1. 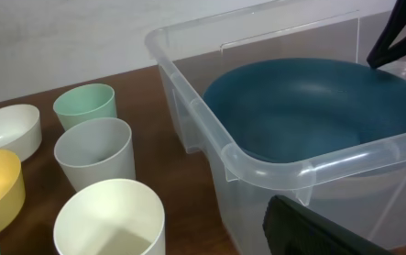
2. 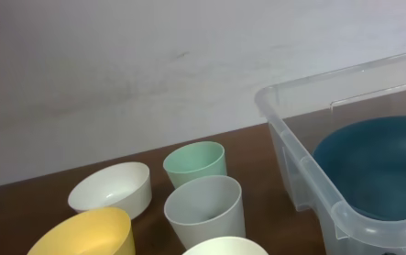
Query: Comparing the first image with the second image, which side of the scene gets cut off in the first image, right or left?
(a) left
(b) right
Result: (a)
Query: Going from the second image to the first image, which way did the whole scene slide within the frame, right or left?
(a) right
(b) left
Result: (b)
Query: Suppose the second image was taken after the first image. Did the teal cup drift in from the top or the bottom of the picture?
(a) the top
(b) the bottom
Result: (a)
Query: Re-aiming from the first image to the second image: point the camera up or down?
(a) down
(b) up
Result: (b)
